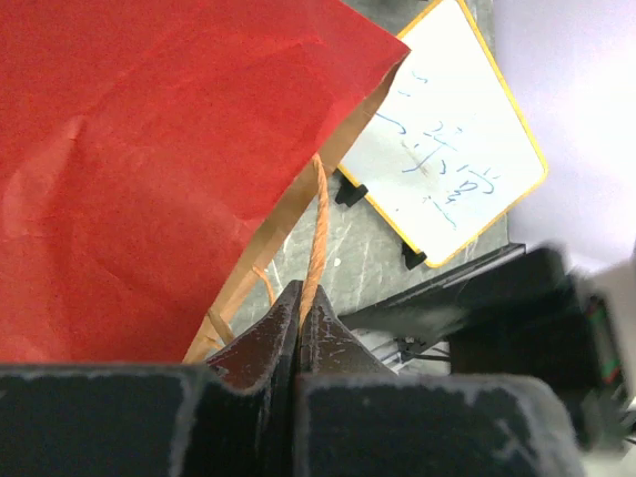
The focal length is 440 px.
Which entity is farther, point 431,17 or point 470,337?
point 431,17

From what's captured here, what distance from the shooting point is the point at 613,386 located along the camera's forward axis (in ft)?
0.583

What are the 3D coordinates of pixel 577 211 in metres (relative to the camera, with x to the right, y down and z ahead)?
(0.458, -0.048, 0.753)

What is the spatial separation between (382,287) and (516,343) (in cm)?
37.4

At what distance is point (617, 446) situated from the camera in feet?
0.547

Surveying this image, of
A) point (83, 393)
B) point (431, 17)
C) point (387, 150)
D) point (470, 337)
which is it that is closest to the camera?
point (83, 393)

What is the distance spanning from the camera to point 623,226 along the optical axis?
2.305ft

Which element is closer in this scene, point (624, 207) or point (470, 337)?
point (470, 337)

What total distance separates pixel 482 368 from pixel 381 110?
321 millimetres

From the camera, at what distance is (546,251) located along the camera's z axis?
0.205 metres

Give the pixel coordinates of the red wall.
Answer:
(138, 135)

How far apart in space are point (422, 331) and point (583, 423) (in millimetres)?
100

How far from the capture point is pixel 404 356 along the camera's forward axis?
0.626m

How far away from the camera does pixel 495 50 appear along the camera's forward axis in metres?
0.802

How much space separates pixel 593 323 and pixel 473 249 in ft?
1.877

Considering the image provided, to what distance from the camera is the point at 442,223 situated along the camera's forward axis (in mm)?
582

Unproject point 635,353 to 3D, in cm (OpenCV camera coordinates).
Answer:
(13.5, 4.9, 18.1)

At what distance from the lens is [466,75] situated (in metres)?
0.484
